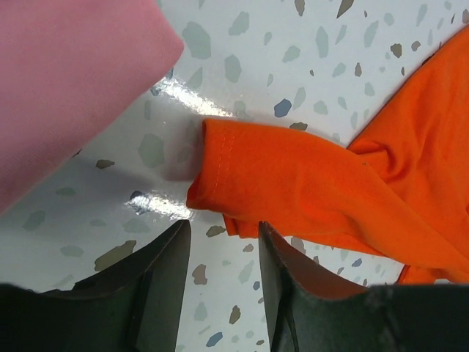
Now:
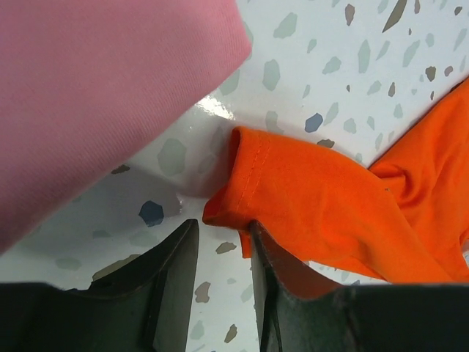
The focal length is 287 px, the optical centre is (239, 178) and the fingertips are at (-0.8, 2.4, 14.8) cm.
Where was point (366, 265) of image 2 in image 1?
[361, 240]
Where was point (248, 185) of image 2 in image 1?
[220, 171]
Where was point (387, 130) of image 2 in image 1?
[361, 108]
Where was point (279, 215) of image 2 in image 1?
[255, 196]
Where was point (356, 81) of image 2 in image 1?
[319, 66]
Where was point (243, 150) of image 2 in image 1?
[210, 140]
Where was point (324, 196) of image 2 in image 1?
[299, 176]
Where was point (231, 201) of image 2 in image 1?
[207, 187]
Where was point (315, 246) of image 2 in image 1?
[297, 223]
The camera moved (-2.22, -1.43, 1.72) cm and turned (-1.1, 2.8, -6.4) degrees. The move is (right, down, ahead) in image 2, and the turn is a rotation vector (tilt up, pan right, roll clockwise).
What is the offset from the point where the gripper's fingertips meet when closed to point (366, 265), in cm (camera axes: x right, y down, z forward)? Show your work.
Same point in image 1: (361, 240)
Lens distortion: small
Corrected for the turn = (361, 240) rotated by (1.1, -2.8, 6.4) degrees = (337, 245)
Shift in x = 337 − 366 = -29 px
Pixels from centre = 337 − 239 = 98 px
Depth = (focal length × move right − pixels from centre × move ahead) ÷ shift = (287 × (-2.22) − 98 × 1.72) ÷ (-29) = (-637.14 − 168.56) ÷ (-29) = -805.7 ÷ (-29) = 27.8 cm
Right of the camera ≈ 12.5 cm
Down from the camera ≈ 8.5 cm
Offset = (right, down, depth) − fingertips = (12.5, 8.5, 27.8) − (-0.8, 2.4, 14.8) = (13.3, 6.1, 13.0) cm
If I closed now, would that point be between the fingertips? no
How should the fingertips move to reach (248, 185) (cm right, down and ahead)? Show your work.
Same point in image 1: (220, 171)
Lens distortion: small
Corrected for the turn = (220, 171) rotated by (1.1, -2.8, 6.4) degrees = (207, 163)
Shift in x = 207 − 248 = -41 px
Pixels from centre = 207 − 239 = -32 px
Depth = (focal length × move right − pixels from centre × move ahead) ÷ shift = (287 × (-2.22) − (-32) × 1.72) ÷ (-41) = (-637.14 − (-55.04)) ÷ (-41) = -582.1 ÷ (-41) = 14.2 cm
Right of the camera = (x − centre x) × depth ÷ focal length = (248 − 239) × 14.2 ÷ 287 = 0.4 cm
Down from the camera = (y − centre y) × depth ÷ focal length = (185 − 178) × 14.2 ÷ 287 = 0.3 cm
Offset = (right, down, depth) − fingertips = (0.4, 0.3, 14.2) − (-0.8, 2.4, 14.8) = (1.2, -2.1, -0.6) cm
If I closed now, would that point be between the fingertips? no
